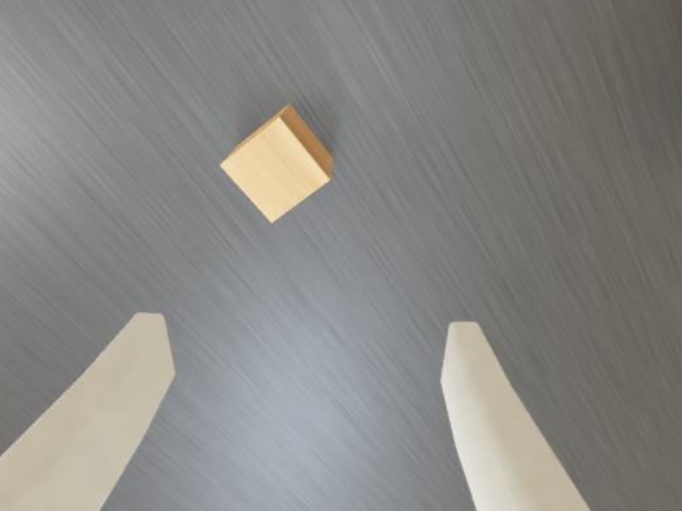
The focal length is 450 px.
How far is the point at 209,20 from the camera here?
0.712 ft

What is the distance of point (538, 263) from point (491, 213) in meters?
0.046

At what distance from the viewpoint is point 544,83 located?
0.227m

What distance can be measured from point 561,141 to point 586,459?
256 millimetres

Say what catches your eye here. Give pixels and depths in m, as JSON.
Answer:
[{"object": "block", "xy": [279, 164], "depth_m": 0.212}]

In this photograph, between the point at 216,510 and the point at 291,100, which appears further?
the point at 216,510

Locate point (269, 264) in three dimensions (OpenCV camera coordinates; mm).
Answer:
(-44, 5, 280)

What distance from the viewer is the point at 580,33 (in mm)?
216

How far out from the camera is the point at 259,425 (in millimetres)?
344

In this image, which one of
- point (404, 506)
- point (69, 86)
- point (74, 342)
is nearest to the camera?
point (69, 86)

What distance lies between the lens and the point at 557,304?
28.9 centimetres

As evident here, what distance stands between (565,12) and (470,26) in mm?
45

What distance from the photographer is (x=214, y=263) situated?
28.0cm

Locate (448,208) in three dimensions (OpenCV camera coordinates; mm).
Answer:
(62, -27, 260)

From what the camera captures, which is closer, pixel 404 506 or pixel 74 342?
pixel 74 342

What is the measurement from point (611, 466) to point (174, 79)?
1.344 feet

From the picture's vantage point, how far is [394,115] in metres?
0.236

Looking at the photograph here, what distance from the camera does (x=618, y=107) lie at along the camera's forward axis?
231mm
